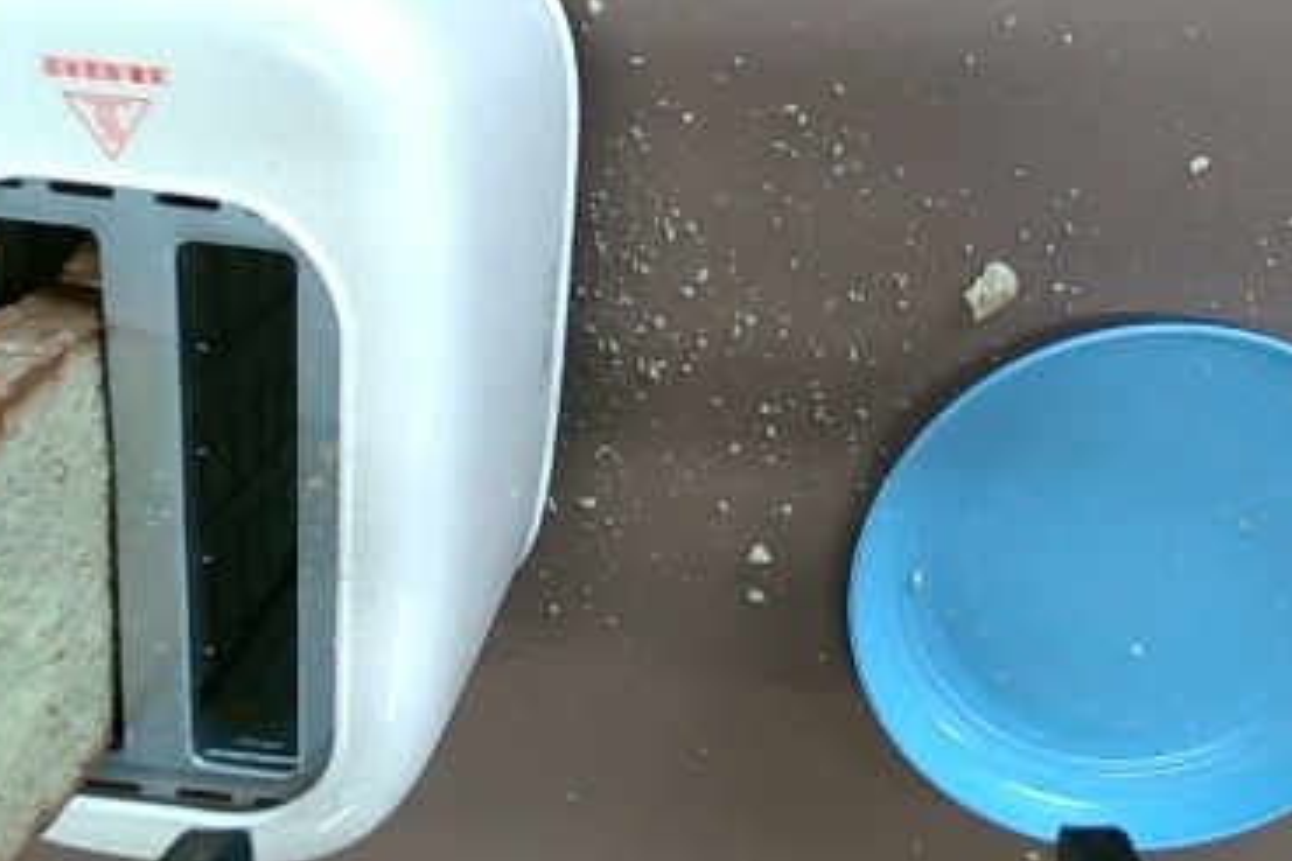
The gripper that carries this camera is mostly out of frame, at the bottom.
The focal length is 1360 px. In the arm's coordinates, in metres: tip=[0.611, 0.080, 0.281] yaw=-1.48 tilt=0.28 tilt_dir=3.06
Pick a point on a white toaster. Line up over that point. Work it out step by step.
White toaster: pixel (439, 190)
Going straight down, the gripper lands at: (754, 219)
Gap right in the picture: about -0.058 m
Gap up in the picture: about 0.048 m
Picture right, in the arm's axes = (cos(yaw), sin(yaw)) = (cos(-1.48), sin(-1.48)) = (0.091, -0.996)
Picture up, in the arm's axes = (-sin(yaw), cos(yaw)) = (0.996, 0.091)
Move = gap right * picture right + gap up * picture up = -0.058 * (0.091, -0.996) + 0.048 * (0.996, 0.091) = (0.043, 0.062) m
Target = tip + move = (0.611, 0.080) + (0.043, 0.062) = (0.654, 0.142) m
Distance to move = sqrt(0.043^2 + 0.062^2) = 0.075 m
Lined up before moving (within 0.02 m)? 0.075 >= 0.02, so no
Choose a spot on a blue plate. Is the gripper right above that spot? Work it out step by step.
Blue plate: pixel (1157, 575)
Going straight down, the gripper lands at: (754, 219)
Gap right in the picture: about 0.136 m
Gap up in the picture: about -0.126 m
Picture right, in the arm's axes = (cos(yaw), sin(yaw)) = (cos(-1.48), sin(-1.48)) = (0.091, -0.996)
Picture up, in the arm's axes = (-sin(yaw), cos(yaw)) = (0.996, 0.091)
Move = gap right * picture right + gap up * picture up = 0.136 * (0.091, -0.996) + (-0.126) * (0.996, 0.091) = (-0.113, -0.147) m
Target = tip + move = (0.611, 0.080) + (-0.113, -0.147) = (0.498, -0.067) m
Distance to move = sqrt((-0.113)^2 + (-0.147)^2) = 0.185 m
Lined up (within 0.02 m)? 0.185 >= 0.02, so no
